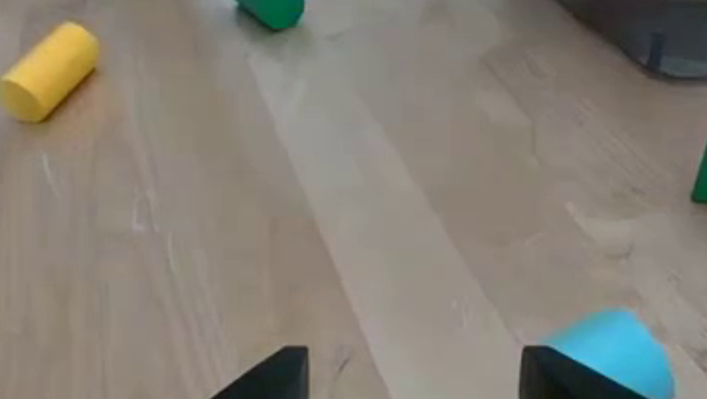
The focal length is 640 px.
Find the distance between the spot at <212, 93> and the camera. Answer: It's about 36.3 cm away.
From this vantage point, how far off is the spot at <694, 115>? Answer: About 28.7 cm from the camera.
I'd like the distance from the camera to the spot at <311, 224>. Answer: It's about 27.3 cm away.
camera to the spot at <334, 145> distance pls Answer: The depth is 31.1 cm.
Find the depth of the spot at <314, 151>. Answer: 31.0 cm, roughly.
Determine whether the spot at <524, 101> is positioned at a distance of less than 72 cm from the camera. Answer: yes
For this image, determine the depth of the spot at <632, 32>. Answer: It's roughly 31.2 cm from the lens.
